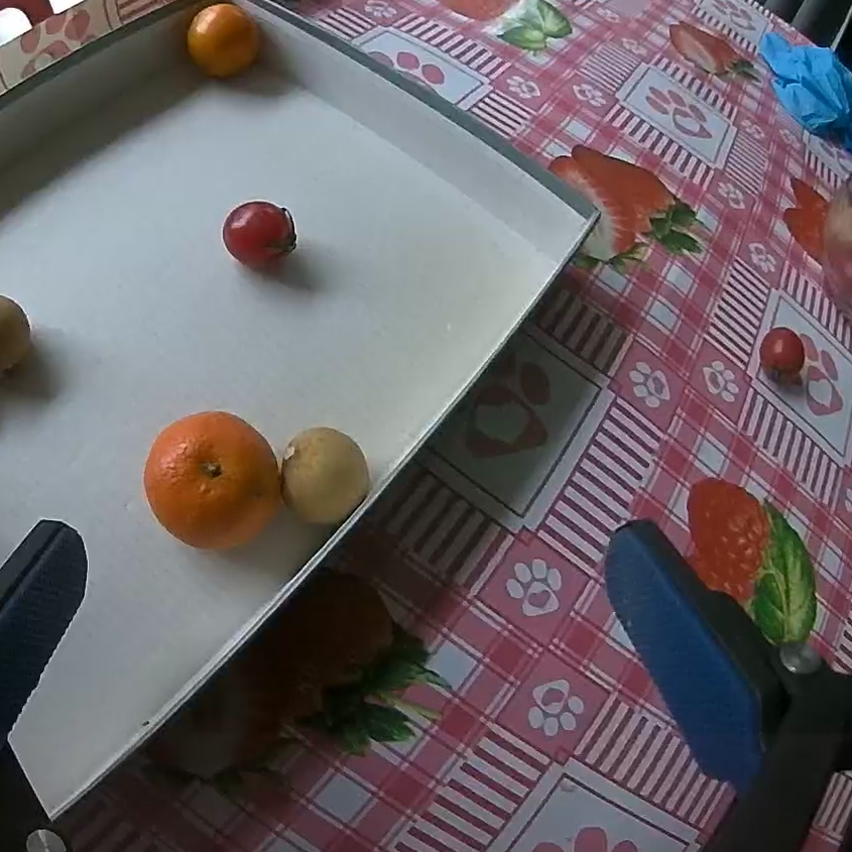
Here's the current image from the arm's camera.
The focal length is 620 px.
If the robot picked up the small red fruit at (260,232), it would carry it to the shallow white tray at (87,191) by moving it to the left in the frame.
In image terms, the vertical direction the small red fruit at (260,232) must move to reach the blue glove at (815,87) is up.
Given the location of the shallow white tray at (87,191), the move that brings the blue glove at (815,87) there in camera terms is 46.5 centimetres to the left, 13.7 centimetres down and 10.9 centimetres back.
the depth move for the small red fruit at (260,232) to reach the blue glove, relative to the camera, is farther
